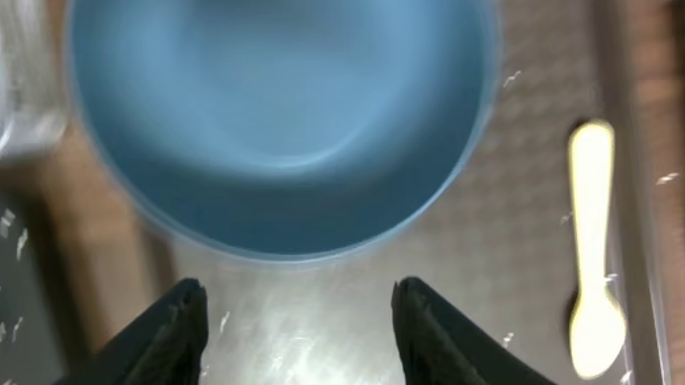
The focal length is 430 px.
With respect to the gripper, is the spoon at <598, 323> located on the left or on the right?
Right.

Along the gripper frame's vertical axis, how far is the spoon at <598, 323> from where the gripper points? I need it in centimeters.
14.4 cm down.

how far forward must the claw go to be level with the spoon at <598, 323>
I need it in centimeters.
Roughly 12.1 cm.

